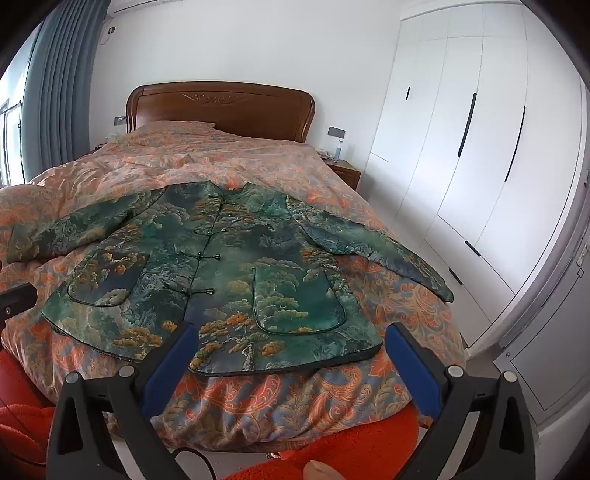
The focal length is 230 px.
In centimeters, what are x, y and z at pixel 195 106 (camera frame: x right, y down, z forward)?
(-85.9, -134.7, 160.5)

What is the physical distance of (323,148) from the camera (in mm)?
2282

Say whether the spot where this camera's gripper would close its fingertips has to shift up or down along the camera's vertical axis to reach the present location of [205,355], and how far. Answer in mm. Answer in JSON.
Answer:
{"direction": "down", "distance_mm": 83}

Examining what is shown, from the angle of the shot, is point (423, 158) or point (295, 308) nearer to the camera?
point (295, 308)

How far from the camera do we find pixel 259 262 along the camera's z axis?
0.409 meters

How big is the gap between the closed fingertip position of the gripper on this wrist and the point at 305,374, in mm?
181

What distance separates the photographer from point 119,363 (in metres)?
0.211

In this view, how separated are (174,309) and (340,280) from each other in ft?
0.932

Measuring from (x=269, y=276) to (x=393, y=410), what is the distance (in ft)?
0.938

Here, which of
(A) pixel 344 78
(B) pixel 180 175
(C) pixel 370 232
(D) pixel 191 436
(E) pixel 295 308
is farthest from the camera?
(A) pixel 344 78

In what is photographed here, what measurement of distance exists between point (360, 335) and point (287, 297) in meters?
0.123

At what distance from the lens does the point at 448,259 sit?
1.381 m

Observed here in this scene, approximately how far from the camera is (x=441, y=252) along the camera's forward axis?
145.0cm

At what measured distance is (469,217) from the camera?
47.77 inches

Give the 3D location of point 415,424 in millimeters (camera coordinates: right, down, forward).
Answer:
(183, 245, 227)

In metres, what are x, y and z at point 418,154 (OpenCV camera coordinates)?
(1.181, -0.936, 1.709)

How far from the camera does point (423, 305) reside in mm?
410

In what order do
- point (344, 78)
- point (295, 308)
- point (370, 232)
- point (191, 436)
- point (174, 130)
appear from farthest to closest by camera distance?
point (344, 78) > point (174, 130) > point (370, 232) > point (295, 308) > point (191, 436)

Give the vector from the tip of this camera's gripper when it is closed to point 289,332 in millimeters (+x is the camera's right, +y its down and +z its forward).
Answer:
(-2, 64, 162)

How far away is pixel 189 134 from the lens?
141.0cm

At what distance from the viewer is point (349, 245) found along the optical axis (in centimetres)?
50.3

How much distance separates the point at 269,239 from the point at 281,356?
0.280m

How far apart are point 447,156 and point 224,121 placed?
6.393 ft

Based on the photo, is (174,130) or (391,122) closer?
(174,130)

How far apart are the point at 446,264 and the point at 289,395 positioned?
163.0 centimetres

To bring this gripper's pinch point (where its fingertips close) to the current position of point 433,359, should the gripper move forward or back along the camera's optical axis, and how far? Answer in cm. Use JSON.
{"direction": "back", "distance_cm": 5.5}

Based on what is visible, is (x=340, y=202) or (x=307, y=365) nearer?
(x=307, y=365)
